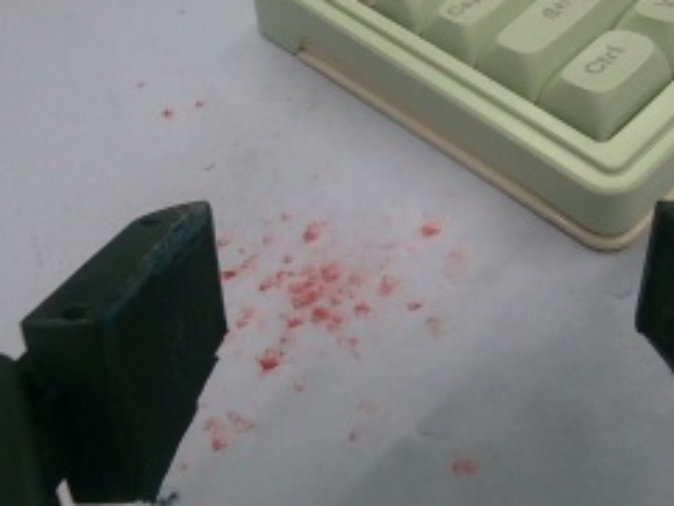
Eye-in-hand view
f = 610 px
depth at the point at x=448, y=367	128 millimetres
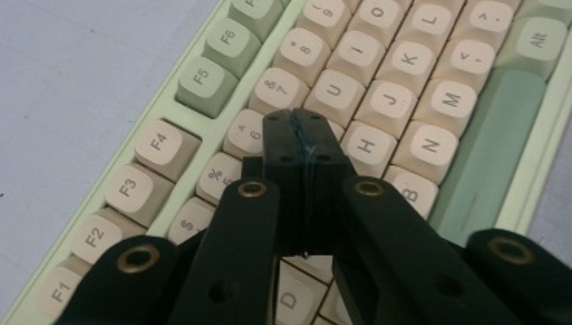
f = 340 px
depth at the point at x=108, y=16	188 millimetres
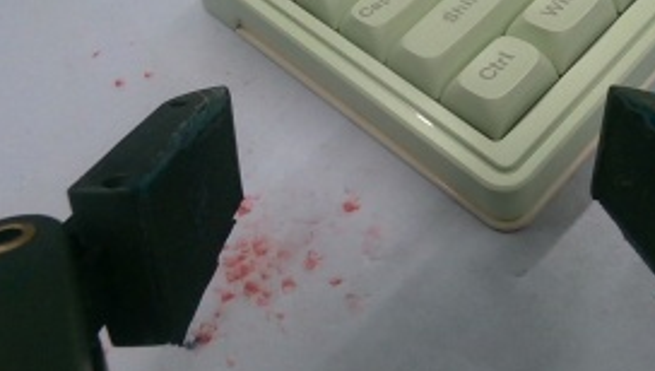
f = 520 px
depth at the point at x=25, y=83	220 millimetres
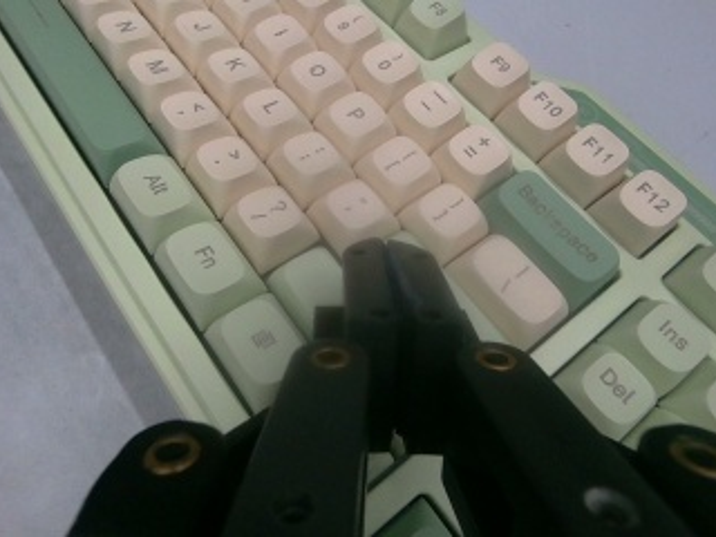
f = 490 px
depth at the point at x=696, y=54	238 millimetres
